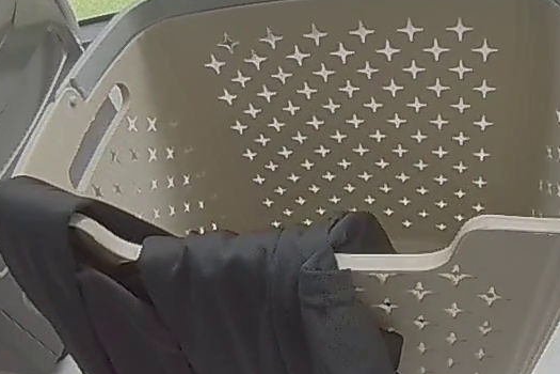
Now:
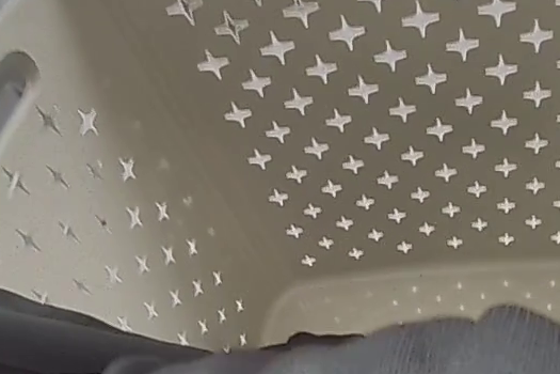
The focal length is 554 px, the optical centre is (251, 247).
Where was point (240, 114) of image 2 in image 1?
[240, 126]
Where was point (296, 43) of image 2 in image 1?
[277, 92]
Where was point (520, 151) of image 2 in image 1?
[410, 167]
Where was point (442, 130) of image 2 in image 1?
[361, 150]
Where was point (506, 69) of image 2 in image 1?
[399, 120]
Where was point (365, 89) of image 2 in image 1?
[316, 122]
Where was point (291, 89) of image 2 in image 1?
[272, 116]
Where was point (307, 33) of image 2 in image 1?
[284, 88]
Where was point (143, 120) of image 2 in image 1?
[182, 124]
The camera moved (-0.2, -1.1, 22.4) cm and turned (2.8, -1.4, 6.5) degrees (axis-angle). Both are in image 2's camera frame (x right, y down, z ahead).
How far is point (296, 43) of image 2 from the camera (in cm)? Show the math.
In image 1: (277, 92)
Lens distortion: too large to triangulate
Depth ≈ 29.7 cm
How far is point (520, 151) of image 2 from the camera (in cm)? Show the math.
In image 1: (410, 167)
Lens distortion: too large to triangulate
Depth ≈ 32.9 cm
